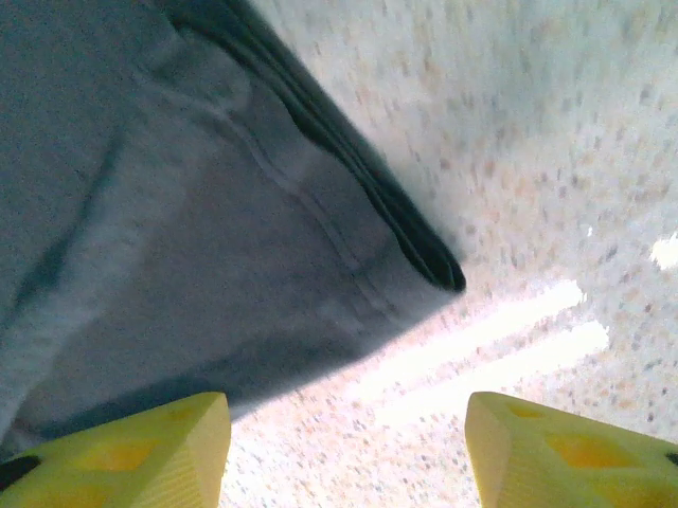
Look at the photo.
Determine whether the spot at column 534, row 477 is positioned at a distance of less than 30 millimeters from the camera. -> nope
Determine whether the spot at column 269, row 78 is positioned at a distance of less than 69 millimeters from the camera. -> nope
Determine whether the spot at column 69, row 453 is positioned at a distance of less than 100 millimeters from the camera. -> yep
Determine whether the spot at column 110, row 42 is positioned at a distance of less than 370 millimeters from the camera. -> yep
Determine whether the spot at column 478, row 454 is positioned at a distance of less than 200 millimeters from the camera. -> yep
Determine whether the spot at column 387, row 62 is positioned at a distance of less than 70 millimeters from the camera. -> nope
